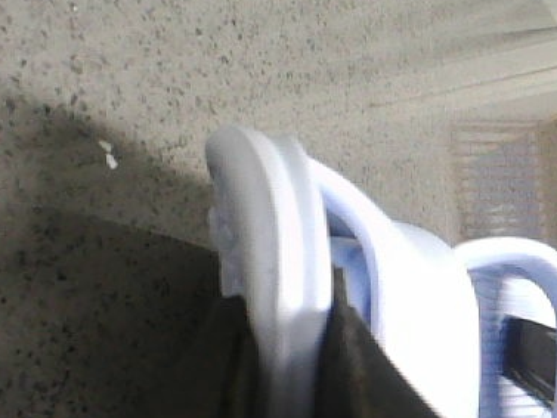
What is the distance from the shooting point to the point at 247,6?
0.267m

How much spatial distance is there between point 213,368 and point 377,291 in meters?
0.073

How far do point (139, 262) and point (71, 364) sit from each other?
3.5 centimetres

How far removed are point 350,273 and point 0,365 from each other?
0.263 ft

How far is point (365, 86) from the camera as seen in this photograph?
0.353 meters

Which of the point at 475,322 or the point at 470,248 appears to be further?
the point at 470,248

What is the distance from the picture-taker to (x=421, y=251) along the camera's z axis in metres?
0.179

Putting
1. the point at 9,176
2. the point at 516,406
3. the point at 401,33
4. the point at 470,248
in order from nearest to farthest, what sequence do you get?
1. the point at 9,176
2. the point at 470,248
3. the point at 516,406
4. the point at 401,33

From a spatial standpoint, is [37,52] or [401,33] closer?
[37,52]

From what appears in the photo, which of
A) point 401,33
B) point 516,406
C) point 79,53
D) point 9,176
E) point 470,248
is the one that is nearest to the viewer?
point 9,176

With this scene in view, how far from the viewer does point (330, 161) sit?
1.013 ft

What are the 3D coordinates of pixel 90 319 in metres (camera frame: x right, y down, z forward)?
(-0.047, 0.027, 0.182)

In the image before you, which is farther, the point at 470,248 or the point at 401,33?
the point at 401,33

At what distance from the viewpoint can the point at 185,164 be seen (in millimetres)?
223

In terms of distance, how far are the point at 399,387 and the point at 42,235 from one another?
10.9 cm

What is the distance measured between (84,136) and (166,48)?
48 millimetres

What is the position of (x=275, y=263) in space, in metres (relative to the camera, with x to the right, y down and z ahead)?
(0.000, 0.009, 0.114)

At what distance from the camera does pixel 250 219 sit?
121 mm

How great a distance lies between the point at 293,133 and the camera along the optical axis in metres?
0.284

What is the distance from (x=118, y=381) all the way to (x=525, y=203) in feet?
1.649

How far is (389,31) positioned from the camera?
1.282 feet

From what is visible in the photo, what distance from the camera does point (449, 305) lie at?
181mm

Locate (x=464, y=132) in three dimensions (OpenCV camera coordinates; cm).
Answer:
(12.7, -5.2, 49.1)
